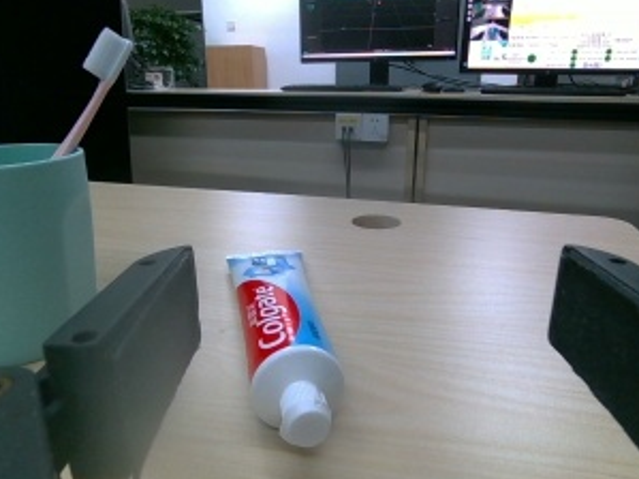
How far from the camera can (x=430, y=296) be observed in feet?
1.013

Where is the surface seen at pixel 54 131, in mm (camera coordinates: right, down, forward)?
(-672, -274, 1196)

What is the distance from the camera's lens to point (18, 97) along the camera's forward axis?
1.093m

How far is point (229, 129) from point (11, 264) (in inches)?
56.79

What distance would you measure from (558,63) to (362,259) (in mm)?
1525

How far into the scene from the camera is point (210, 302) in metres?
0.303

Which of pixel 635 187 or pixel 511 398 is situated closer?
pixel 511 398

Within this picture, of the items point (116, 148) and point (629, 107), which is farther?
point (116, 148)

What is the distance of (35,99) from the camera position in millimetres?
1137

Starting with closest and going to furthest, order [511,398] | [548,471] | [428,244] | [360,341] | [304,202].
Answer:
[548,471]
[511,398]
[360,341]
[428,244]
[304,202]

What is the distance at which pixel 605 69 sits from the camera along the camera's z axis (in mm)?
1484

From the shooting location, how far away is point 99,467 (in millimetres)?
67

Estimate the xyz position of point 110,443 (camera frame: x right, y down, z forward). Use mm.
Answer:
(-29, 29, 66)

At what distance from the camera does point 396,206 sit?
0.525 m

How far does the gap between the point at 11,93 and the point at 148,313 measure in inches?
49.50

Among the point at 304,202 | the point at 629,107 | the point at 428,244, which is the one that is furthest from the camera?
the point at 629,107

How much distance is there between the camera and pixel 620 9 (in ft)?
4.661

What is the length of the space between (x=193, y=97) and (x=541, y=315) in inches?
47.96

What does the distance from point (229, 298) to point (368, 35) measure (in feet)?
5.497

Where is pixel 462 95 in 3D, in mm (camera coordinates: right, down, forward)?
(333, -335, 1065)

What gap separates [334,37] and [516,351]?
5.794ft

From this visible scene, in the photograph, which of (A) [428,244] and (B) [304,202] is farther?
(B) [304,202]

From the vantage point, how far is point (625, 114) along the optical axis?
0.994m
